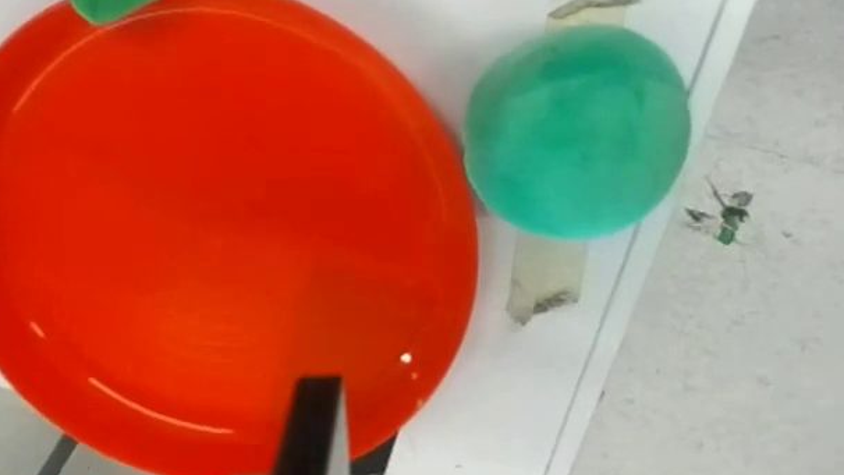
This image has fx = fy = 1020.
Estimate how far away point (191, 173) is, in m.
0.354
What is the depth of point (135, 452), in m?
0.383
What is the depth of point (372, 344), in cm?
37.1
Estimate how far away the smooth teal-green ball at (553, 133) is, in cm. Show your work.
Physical span ≈ 6.5 cm
Endpoints: (465, 133), (688, 133)
Apparent span = 688 - 465 = 223 px
Depth = focal length * physical span / apparent span = 1020 * 6.5 / 223 = 29.7 cm
